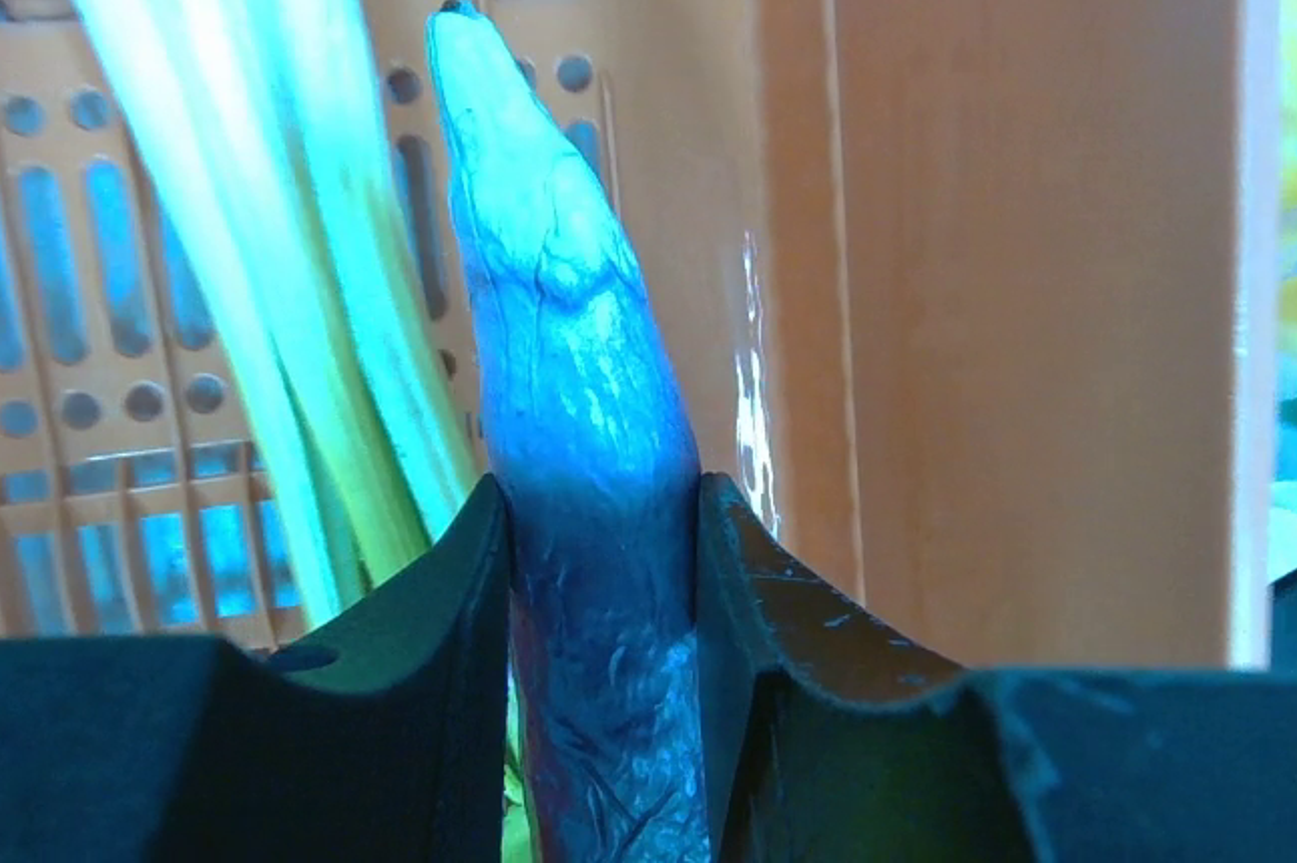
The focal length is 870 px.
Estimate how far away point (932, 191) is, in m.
0.19
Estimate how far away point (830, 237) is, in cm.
24.0
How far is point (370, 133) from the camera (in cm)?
20.5
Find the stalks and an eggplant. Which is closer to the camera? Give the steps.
Stalks: pixel (249, 203), depth ≈ 19.6 cm
Eggplant: pixel (551, 304), depth ≈ 12.0 cm
Comparison: 12.0 < 19.6
Closer: eggplant
